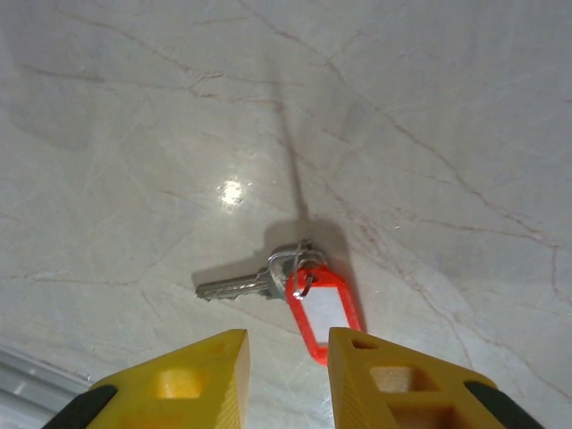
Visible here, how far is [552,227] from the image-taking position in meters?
0.09

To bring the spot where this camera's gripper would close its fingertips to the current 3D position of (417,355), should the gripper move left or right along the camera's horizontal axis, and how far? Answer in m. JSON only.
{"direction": "right", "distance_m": 0.027}

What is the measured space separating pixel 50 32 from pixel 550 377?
18.7 cm

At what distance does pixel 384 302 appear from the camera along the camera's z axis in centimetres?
11.6

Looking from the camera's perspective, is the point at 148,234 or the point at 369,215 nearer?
the point at 369,215

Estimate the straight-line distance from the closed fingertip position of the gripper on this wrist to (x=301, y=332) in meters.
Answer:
0.04

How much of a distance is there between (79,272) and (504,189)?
0.504ft

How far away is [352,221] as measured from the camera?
0.10 m

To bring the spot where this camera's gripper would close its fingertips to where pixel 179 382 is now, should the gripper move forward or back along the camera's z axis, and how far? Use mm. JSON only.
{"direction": "back", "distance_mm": 19}

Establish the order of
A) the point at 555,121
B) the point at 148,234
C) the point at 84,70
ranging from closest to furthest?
the point at 555,121 < the point at 84,70 < the point at 148,234

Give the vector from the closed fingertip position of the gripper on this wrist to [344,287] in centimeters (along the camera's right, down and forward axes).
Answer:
(1.9, -1.2, 2.2)

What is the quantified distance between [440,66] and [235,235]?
75 millimetres

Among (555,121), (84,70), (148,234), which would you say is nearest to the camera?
(555,121)

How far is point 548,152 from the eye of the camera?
0.08 m

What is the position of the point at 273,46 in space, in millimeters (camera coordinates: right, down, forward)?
(-2, -42, 86)

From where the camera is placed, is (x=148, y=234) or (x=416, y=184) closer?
(x=416, y=184)

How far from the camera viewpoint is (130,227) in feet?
0.41

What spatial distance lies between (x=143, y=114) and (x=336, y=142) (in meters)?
0.06

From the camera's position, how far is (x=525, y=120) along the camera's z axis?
81 mm

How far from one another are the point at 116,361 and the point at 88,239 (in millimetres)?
71

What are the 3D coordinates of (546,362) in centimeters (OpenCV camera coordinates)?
(8.6, 4.7, 11.2)

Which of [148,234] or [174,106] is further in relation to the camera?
[148,234]

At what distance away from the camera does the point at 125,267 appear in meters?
0.14

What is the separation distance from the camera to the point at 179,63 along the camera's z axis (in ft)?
0.31

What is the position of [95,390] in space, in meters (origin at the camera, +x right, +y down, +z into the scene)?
(-0.034, 0.032, 0.064)

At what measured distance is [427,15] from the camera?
76 millimetres
